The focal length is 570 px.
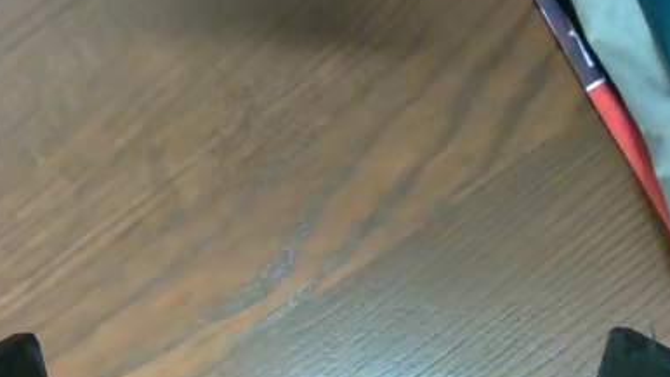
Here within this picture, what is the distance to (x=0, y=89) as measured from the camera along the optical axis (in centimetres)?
28.5

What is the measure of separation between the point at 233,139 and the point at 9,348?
18.9cm

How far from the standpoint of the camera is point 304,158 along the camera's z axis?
264mm

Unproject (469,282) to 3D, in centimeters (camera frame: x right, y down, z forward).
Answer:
(5.9, 4.1, 25.3)

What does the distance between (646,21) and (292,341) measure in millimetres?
196

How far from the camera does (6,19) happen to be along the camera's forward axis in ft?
0.94

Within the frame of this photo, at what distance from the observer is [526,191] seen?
25.1cm

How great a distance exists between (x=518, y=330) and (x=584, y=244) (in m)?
0.05

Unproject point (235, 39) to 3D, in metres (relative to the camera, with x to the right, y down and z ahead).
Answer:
(-0.049, -0.073, 0.270)

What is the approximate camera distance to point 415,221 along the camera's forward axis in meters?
0.26

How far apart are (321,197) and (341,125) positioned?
34 mm

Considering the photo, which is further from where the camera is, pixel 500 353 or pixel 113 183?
pixel 113 183

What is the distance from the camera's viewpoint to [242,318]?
266 millimetres

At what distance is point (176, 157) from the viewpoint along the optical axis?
272mm

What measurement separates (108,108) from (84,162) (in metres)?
0.03

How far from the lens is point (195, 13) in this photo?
0.895 feet

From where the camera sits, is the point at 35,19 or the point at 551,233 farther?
the point at 35,19

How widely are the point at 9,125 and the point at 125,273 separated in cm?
9.9

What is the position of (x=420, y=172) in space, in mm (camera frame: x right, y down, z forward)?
(39, -7, 257)

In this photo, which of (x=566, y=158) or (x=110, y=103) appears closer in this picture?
(x=566, y=158)

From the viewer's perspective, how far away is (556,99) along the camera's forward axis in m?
0.25
